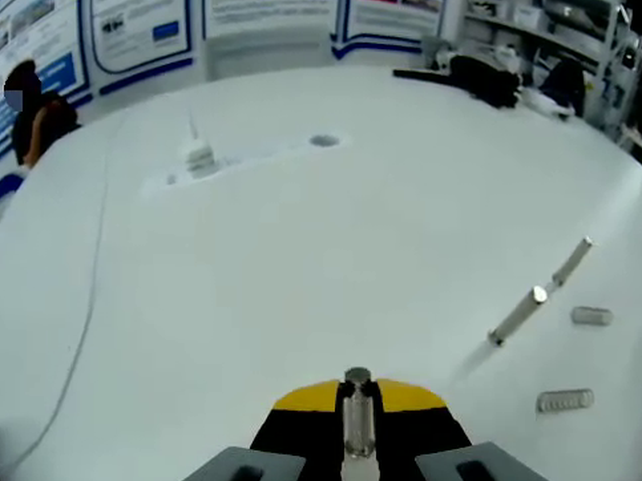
Estimate the real-world distance between point <301, 198> and point <290, 116>. Measure in inches. Just the number. Answer: 9.7
Which of point <301, 198> and point <214, 245> is at the greater distance from the camera? Answer: point <301, 198>
How far away does point <493, 270> sit from the point where this was shot, in inches? Just the number. Answer: 8.6
What distance separates point <290, 116> from the camera, in inches? Just the number. Answer: 18.0
If you measured straight from point <184, 79> to point <214, 245> with a ruler, what would you get, in inches? Just the number. Answer: 74.3
I need to know: is point <184, 79> over 100 inches from the camera? Answer: No
Which lies at the greater depth: point <219, 382> or point <231, 290>? Answer: point <231, 290>
